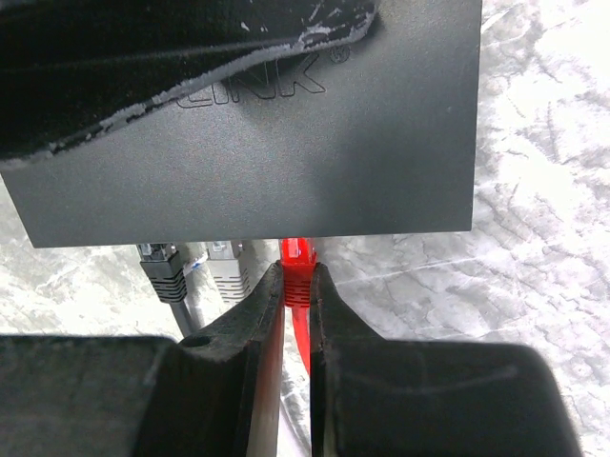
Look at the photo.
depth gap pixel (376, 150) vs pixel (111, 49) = 4.8cm
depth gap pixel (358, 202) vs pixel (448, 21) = 2.2cm
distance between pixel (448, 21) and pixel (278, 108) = 4.9cm
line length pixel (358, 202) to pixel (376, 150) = 1.7cm
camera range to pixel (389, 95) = 10.2cm
